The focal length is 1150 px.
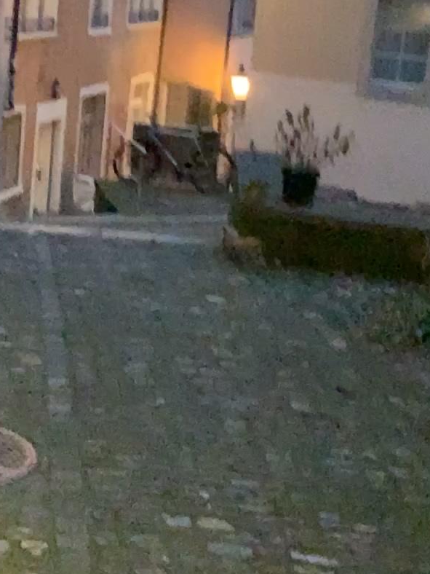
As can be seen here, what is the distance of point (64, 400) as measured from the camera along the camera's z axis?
4258 mm

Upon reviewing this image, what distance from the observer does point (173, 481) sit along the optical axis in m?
3.56

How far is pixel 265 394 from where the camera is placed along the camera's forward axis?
15.2 feet

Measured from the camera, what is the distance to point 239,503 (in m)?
3.45
